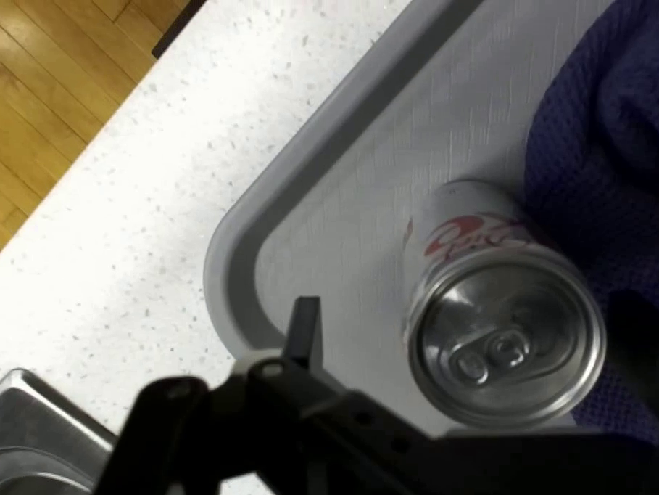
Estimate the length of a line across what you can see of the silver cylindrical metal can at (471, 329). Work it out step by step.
True size ≈ 5.3 cm
Edge pixels: (415, 381), (556, 251)
Apparent size = √((556 − 415)² + (381 − 251)²) = 192 px
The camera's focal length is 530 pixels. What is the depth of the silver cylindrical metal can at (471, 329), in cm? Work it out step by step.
Distance = focal length × true size / apparent size = 530 × 5.3 / 192 = 14.6 cm
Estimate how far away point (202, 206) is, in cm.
25.3
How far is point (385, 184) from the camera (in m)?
0.240
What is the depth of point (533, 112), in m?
0.225
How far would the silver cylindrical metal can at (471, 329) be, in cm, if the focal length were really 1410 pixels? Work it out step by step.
Distance = focal length × true size / apparent size = 1410 × 5.3 / 192 = 38.9 cm
